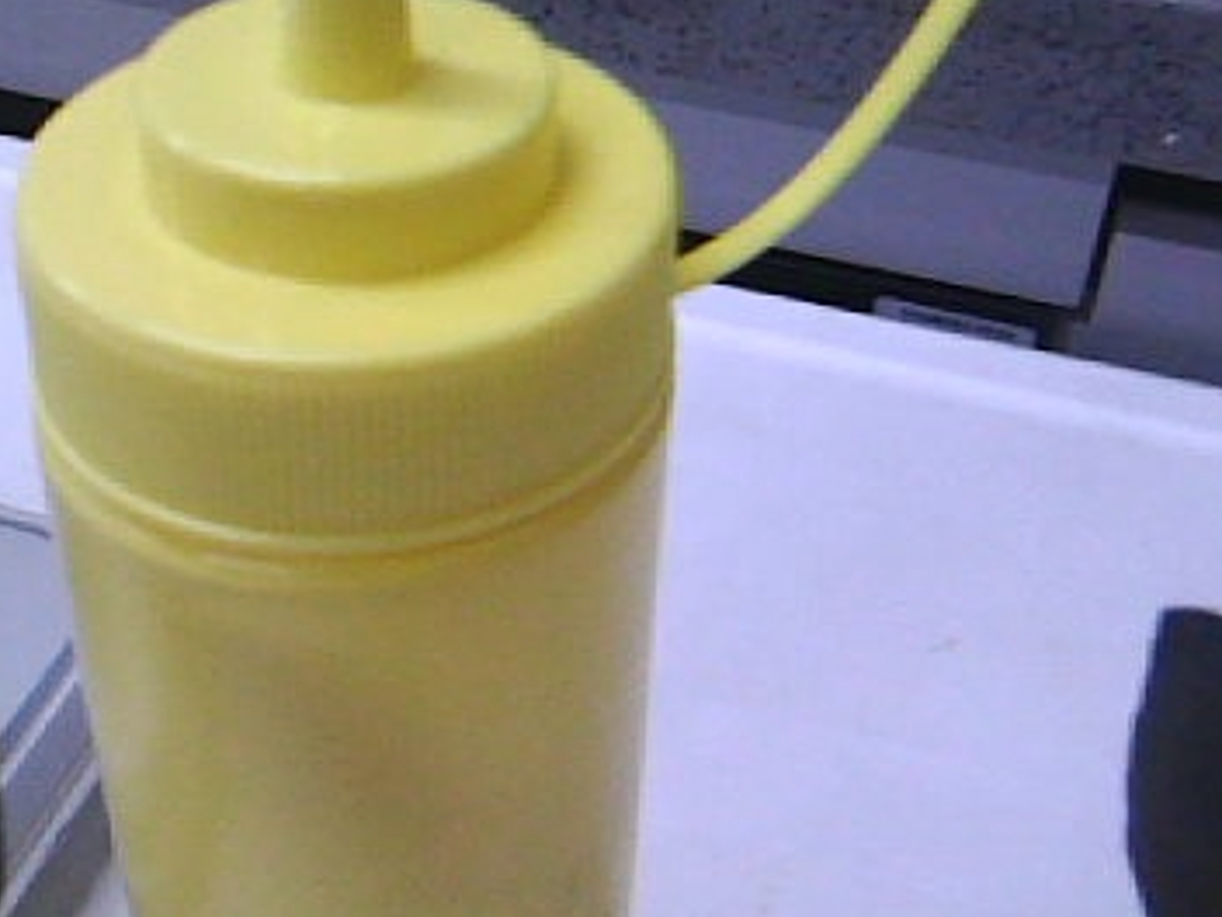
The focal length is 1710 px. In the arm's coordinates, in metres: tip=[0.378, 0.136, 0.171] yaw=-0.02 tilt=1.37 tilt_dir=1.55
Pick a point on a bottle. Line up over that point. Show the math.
Bottle: pixel (345, 248)
Where the gripper would land: below the picture
Error right in the picture ≈ -0.021 m
Error up in the picture ≈ 0.037 m
Picture right, in the arm's axes = (cos(yaw), sin(yaw)) = (cos(-0.02), sin(-0.02)) = (1.000, -0.020)
Picture up, in the arm's axes = (-sin(yaw), cos(yaw)) = (0.020, 1.000)
Move = error right * picture right + error up * picture up = -0.021 * (1.000, -0.020) + 0.037 * (0.020, 1.000) = (-0.020, 0.037) m
New position = tip + move = (0.378, 0.136) + (-0.020, 0.037) = (0.358, 0.173) m
Distance to move = sqrt((-0.020)^2 + 0.037^2) = 0.042 m
Lined up to begin with (within 0.02 m)? 0.042 >= 0.02, so no
